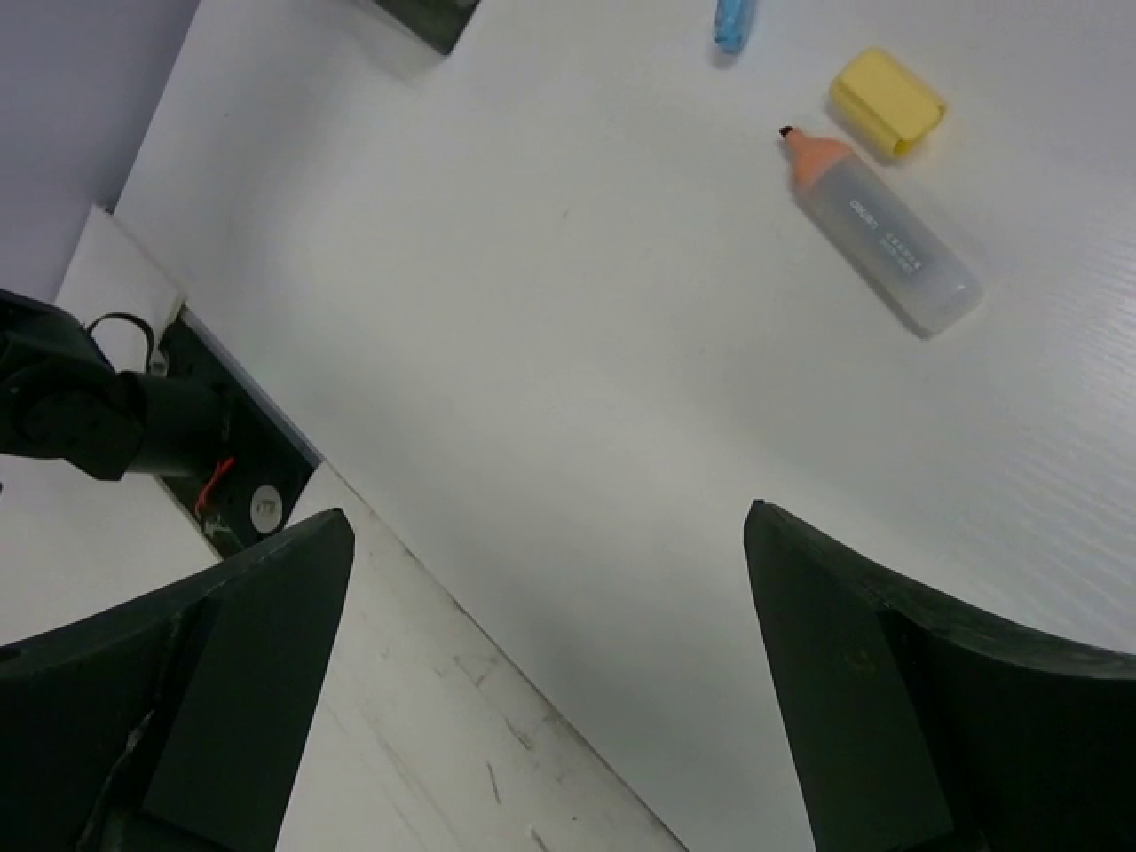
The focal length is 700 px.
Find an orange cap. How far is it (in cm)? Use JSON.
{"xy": [813, 155], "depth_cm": 27.0}
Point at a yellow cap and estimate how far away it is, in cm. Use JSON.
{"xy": [893, 107], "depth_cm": 25.2}
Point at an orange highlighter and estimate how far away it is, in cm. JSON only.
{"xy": [906, 261], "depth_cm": 24.8}
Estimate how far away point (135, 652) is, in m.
0.077
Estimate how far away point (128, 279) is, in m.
0.552
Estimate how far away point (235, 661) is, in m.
0.098
